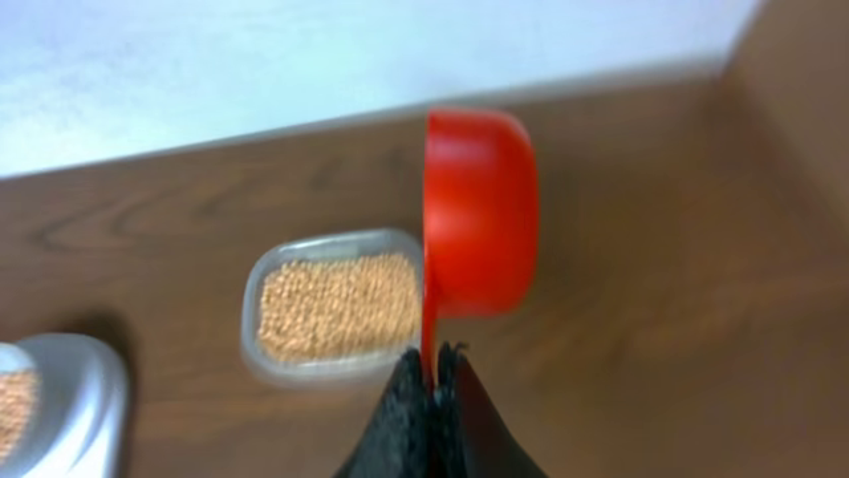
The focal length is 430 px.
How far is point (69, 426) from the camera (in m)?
0.36
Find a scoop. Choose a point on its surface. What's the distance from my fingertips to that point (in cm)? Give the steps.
Where the fingertips would meet: at (419, 394), depth: about 9.5 cm
Scoop: at (482, 191), depth: about 9.9 cm
Ahead = object depth - fingertip depth = 9.9 - 9.5 = 0.4 cm
Right of the fingertips: about 1.4 cm
Down from the fingertips: about -4.5 cm
Straight-line distance = sqrt(ahead^2 + right^2 + down^2) = sqrt(0.4^2 + 1.4^2 + (-4.5)^2) = 4.7 cm
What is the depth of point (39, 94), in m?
0.46
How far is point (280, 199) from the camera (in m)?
0.51
